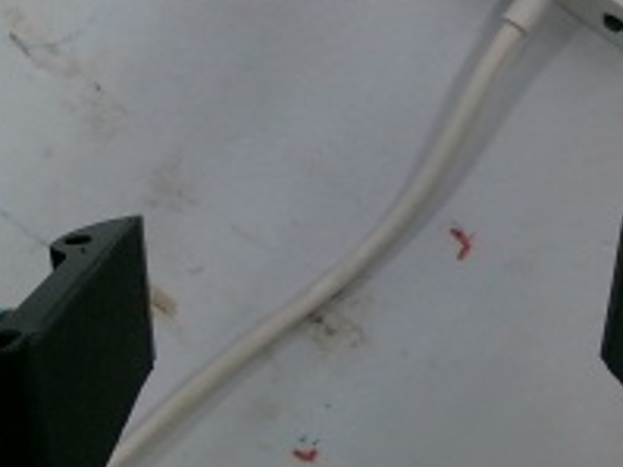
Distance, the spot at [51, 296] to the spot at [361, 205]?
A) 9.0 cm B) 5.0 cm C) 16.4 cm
C
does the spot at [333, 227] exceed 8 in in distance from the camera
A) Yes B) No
A
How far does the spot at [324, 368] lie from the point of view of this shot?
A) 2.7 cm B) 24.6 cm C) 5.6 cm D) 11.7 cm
B
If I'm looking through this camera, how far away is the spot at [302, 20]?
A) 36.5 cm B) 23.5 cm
B
